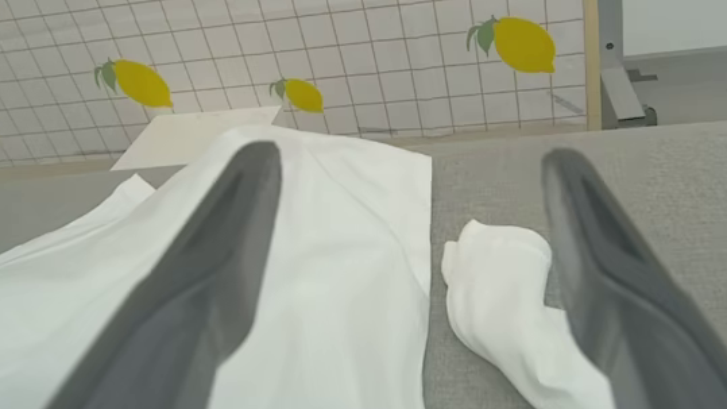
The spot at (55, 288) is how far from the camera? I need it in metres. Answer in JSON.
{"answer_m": 0.349}
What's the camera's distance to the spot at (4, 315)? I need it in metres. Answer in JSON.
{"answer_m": 0.335}
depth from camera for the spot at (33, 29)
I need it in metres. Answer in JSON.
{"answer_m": 1.014}
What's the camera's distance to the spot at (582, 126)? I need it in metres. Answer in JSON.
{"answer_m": 0.942}
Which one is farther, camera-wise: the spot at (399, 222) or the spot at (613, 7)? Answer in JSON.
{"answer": "spot at (613, 7)"}
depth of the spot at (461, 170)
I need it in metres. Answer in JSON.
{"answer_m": 0.416}
